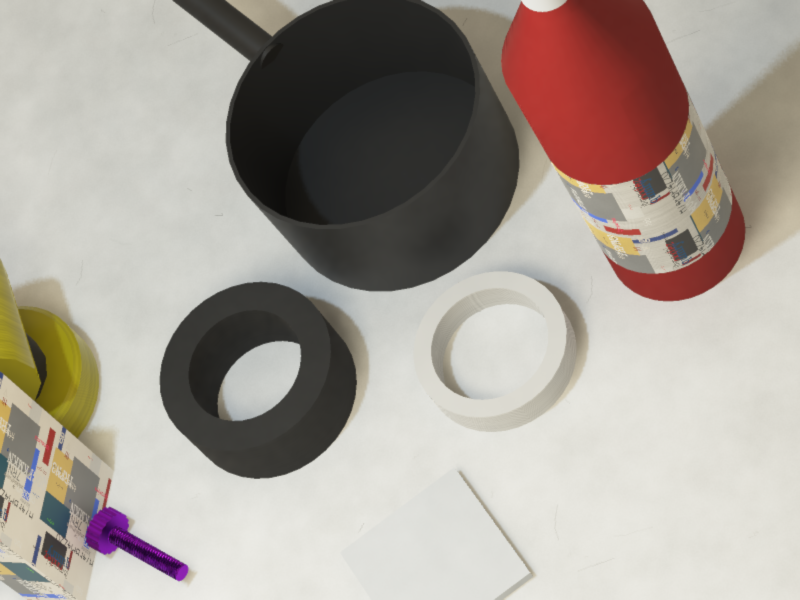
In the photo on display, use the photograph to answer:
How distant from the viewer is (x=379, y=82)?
5.521 ft

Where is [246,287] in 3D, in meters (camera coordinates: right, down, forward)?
(-0.098, -0.008, 1.593)

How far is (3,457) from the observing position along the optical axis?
58.71 inches

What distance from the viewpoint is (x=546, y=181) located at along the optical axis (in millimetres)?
1611

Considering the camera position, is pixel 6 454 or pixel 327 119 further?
pixel 327 119

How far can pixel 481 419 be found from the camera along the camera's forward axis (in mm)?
1529

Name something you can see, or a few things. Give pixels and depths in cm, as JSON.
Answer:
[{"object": "bolt", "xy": [117, 535], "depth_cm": 157.9}]

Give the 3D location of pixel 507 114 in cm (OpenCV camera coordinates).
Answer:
(7.1, -12.2, 164.3)

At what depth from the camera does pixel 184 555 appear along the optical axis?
5.182 ft

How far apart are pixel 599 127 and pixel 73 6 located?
57.8cm

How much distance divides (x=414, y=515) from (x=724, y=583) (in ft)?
0.650

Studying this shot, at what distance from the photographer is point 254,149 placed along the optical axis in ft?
5.339

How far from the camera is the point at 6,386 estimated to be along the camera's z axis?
58.82 inches

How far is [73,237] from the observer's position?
1.716m

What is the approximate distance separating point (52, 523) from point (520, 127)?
15.62 inches

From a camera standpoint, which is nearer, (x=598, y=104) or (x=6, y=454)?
(x=598, y=104)

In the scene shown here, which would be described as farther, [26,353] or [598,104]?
[26,353]

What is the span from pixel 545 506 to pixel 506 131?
25.0 centimetres
